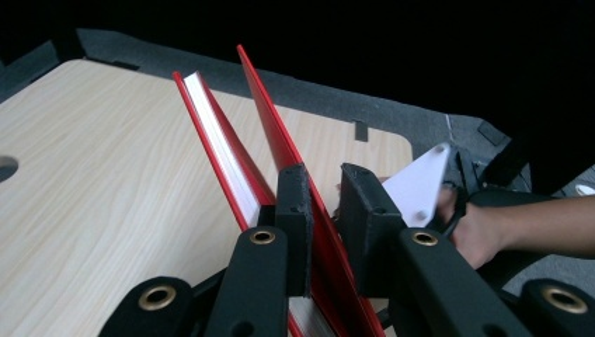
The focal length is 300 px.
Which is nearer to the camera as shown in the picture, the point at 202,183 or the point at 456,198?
the point at 456,198

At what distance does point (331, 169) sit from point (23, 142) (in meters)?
0.408

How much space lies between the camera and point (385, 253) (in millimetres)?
77

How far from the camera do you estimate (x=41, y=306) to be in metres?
0.270

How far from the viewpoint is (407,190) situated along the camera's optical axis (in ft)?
0.647

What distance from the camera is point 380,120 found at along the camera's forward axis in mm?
1636

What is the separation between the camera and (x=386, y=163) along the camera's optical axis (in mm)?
457

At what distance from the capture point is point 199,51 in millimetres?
1479

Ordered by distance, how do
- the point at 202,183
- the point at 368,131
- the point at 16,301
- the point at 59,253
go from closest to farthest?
1. the point at 16,301
2. the point at 59,253
3. the point at 202,183
4. the point at 368,131

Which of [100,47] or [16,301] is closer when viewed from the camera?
[16,301]

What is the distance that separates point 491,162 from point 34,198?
1.573 meters

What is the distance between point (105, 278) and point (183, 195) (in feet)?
0.383

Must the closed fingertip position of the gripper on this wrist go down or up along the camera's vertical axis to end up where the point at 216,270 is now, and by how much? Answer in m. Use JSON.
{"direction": "down", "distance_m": 0.100}

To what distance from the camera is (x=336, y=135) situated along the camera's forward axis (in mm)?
487

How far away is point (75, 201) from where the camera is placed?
34.5 centimetres

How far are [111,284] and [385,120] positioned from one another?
154.8 centimetres

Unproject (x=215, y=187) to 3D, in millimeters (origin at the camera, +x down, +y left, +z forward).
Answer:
(25, 102, 386)

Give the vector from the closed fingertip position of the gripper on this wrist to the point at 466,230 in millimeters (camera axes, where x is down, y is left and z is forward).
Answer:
(42, -120, 119)

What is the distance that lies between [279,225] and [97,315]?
287mm

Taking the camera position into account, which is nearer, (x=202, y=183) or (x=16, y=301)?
(x=16, y=301)

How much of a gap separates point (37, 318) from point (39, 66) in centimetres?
172.8

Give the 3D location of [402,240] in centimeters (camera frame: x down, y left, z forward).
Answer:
(1.7, -2.4, 6.9)

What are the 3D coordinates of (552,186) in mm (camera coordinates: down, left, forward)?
(71, -990, 1165)

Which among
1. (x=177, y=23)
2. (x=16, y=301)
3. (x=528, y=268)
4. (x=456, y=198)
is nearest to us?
(x=456, y=198)

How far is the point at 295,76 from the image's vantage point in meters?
1.470

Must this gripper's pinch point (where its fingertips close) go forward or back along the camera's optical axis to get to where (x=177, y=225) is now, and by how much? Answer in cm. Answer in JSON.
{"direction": "forward", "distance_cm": 23.1}

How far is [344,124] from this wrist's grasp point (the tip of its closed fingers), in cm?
41.0
